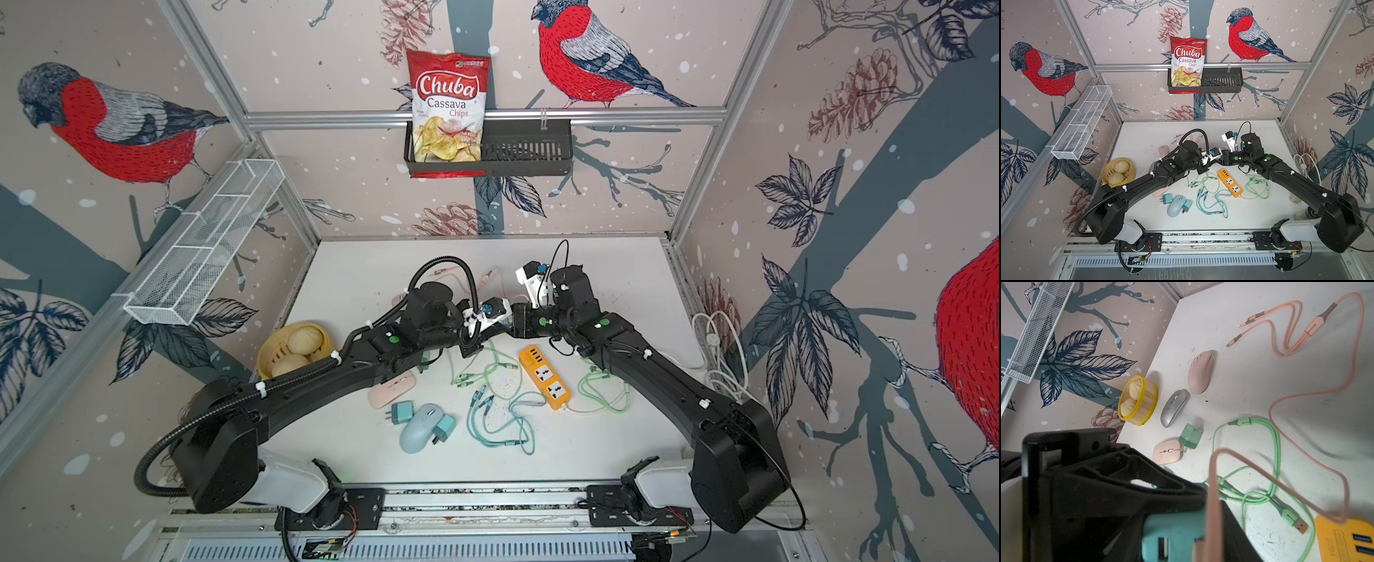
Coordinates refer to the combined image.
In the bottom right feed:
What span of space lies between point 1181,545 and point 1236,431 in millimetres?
264

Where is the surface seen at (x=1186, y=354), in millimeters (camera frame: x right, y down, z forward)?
(-6, -207, 510)

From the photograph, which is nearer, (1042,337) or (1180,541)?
(1180,541)

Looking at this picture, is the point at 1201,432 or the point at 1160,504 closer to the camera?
the point at 1160,504

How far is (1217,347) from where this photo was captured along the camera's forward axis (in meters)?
0.424

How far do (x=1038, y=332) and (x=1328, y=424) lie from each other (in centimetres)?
70.5

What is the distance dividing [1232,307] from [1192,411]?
0.934 feet

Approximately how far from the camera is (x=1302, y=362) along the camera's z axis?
0.277 metres

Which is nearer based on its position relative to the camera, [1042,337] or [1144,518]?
[1144,518]

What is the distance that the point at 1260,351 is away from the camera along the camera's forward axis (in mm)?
335

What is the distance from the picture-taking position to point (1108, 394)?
0.652 m

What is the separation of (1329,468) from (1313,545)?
0.093 metres

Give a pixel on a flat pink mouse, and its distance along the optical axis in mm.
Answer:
(1167, 451), 402 mm

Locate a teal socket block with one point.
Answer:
(1171, 534)

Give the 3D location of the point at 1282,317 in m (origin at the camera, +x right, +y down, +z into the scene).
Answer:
(0.191, -0.198, 0.324)

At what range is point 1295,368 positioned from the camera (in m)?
0.281

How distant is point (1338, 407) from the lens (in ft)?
0.754

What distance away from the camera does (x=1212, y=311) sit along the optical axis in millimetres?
484

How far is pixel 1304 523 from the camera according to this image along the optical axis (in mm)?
216

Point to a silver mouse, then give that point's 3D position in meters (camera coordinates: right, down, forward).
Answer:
(1174, 407), at (-0.039, -0.037, 0.438)
